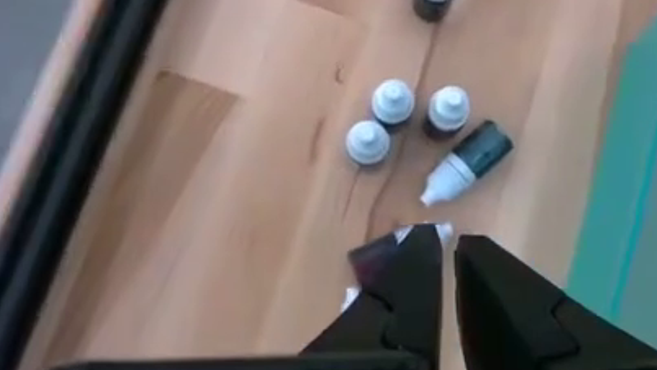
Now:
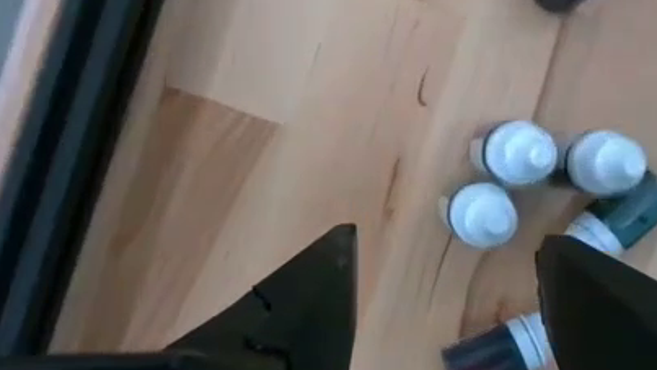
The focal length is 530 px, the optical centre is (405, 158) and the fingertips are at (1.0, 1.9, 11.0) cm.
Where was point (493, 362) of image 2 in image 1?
[382, 254]
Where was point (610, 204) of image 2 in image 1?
[463, 144]
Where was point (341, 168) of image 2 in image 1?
[282, 126]
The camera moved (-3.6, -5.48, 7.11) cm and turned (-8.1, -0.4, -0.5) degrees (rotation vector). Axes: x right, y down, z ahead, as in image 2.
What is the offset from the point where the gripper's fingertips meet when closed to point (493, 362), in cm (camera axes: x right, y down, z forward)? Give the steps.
In image 1: (382, 254)
Lens distortion: small
Corrected for the turn = (382, 254) rotated by (8.1, 0.4, 0.5) degrees = (386, 178)
Disparity in y = 178 - 362 = -184 px
Pixels from centre = 178 - 158 = 20 px
Depth = (focal length · move down - pixels from centre · move ahead) / disparity = (530 · (-5.48) - 20 · 7.11) / (-184) = (-2904.4 - 142.2) / (-184) = -3046.6 / (-184) = 16.6 cm
Right of the camera = (x - centre x) · depth / focal length = (493 - 405) · 16.6 / 530 = 2.8 cm
Down from the camera = (y - centre y) · depth / focal length = (362 - 158) · 16.6 / 530 = 6.4 cm
Offset = (right, down, depth) - fingertips = (2.8, 6.4, 16.6) - (1.0, 1.9, 11.0) = (1.8, 4.5, 5.6) cm
Between the fingers? no
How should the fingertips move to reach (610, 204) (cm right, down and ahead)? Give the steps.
In image 1: (463, 144)
Lens distortion: small
Corrected for the turn = (463, 144) rotated by (8.1, 0.4, 0.5) degrees = (468, 69)
Disparity in x = 468 - 610 = -142 px
Pixels from centre = 468 - 405 = 63 px
Depth = (focal length · move right - pixels from centre · move ahead) / disparity = (530 · (-3.6) - 63 · 7.11) / (-142) = (-1908 - 447.93) / (-142) = -2355.93 / (-142) = 16.6 cm
Right of the camera = (x - centre x) · depth / focal length = (610 - 405) · 16.6 / 530 = 6.4 cm
Down from the camera = (y - centre y) · depth / focal length = (204 - 158) · 16.6 / 530 = 1.4 cm
Offset = (right, down, depth) - fingertips = (6.4, 1.4, 16.6) - (1.0, 1.9, 11.0) = (5.4, -0.5, 5.6) cm
Between the fingers? no
